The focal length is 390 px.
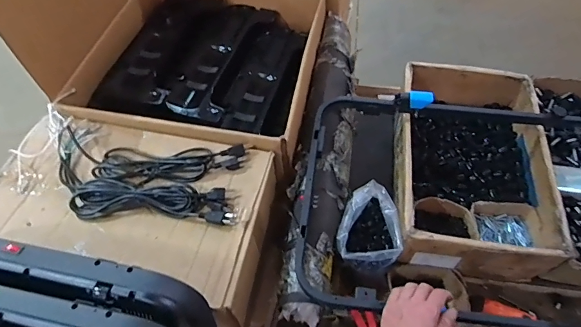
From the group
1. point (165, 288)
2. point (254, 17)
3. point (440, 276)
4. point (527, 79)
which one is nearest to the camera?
point (165, 288)

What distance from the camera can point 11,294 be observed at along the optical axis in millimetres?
573

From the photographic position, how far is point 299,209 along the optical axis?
0.819m

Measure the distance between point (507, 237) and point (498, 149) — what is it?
0.828ft

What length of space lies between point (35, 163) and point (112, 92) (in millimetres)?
228

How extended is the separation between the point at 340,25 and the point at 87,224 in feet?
2.772

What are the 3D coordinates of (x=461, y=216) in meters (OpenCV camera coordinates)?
(0.417, 0.129, 0.928)

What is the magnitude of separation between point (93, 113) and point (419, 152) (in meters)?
0.804

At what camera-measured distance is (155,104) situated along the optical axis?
0.951m

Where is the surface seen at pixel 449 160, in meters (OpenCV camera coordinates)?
(0.442, -0.007, 1.055)

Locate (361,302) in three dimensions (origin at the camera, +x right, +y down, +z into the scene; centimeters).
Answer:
(12.6, 24.6, 68.7)

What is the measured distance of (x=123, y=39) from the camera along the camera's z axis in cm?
107.7

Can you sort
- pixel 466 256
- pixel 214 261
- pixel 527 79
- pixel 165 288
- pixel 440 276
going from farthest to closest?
pixel 527 79
pixel 440 276
pixel 466 256
pixel 214 261
pixel 165 288

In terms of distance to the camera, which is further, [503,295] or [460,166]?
[460,166]

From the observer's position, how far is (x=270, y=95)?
1052 mm

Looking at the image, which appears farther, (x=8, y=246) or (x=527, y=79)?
(x=527, y=79)

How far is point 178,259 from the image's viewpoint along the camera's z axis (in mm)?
728

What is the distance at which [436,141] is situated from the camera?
1098 millimetres

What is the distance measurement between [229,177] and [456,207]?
1.791 feet

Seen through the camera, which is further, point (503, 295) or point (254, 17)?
point (254, 17)

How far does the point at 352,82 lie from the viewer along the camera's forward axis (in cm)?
104.8

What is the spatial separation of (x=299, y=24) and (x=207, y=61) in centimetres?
33.3

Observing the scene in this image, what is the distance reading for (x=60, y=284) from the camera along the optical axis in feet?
1.874
